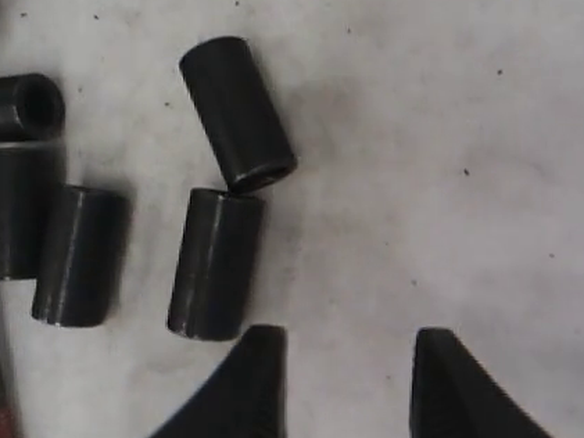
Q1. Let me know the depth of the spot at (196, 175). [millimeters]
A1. 179

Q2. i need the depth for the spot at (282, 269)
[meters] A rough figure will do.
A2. 0.17

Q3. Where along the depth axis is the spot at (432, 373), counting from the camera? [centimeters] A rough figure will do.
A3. 10

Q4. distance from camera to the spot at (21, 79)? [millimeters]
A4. 181

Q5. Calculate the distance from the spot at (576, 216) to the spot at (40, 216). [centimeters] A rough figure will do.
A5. 13

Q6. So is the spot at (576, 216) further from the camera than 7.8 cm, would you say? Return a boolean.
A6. True

